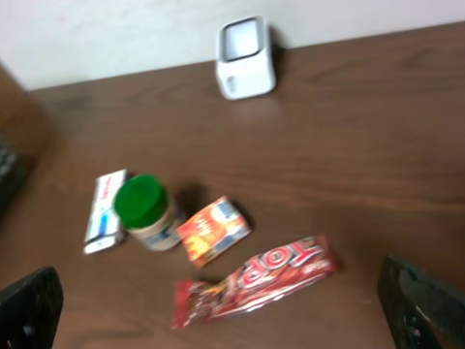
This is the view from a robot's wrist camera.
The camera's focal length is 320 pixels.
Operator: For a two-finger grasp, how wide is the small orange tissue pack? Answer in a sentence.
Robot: I'd estimate 5.3 cm.
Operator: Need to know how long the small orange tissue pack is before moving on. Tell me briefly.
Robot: Roughly 7.5 cm.
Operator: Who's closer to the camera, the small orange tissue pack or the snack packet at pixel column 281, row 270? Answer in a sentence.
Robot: The nearer one is the snack packet.
